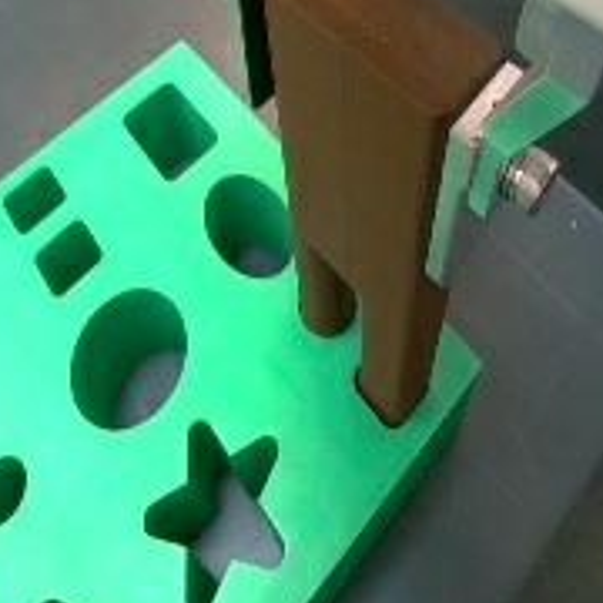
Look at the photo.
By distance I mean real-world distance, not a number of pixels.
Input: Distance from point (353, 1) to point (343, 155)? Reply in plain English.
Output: The direct distance between point (343, 155) and point (353, 1) works out to 0.030 meters.
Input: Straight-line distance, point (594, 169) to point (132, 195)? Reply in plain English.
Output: A straight line from point (594, 169) to point (132, 195) would be 0.267 meters long.
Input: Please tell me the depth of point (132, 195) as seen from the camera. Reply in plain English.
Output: Along the camera's viewing axis, point (132, 195) is 0.283 meters out.
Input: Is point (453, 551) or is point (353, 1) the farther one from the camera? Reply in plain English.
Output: Of the two, point (453, 551) and point (353, 1), the farther is point (453, 551).
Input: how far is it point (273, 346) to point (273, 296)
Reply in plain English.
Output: Taking depth into account, point (273, 346) and point (273, 296) are 0.020 meters apart.
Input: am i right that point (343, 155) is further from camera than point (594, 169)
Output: No.
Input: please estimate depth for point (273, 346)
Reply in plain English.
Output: The camera sees point (273, 346) at a depth of 0.241 meters.
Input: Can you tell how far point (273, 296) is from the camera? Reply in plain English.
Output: The estimated depth of point (273, 296) from the camera is 0.251 meters.
